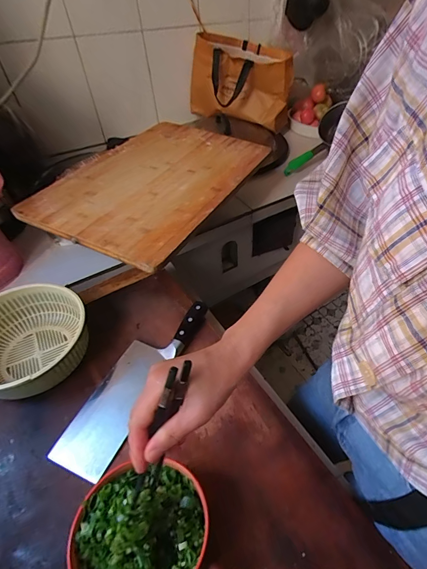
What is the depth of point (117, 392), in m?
0.53
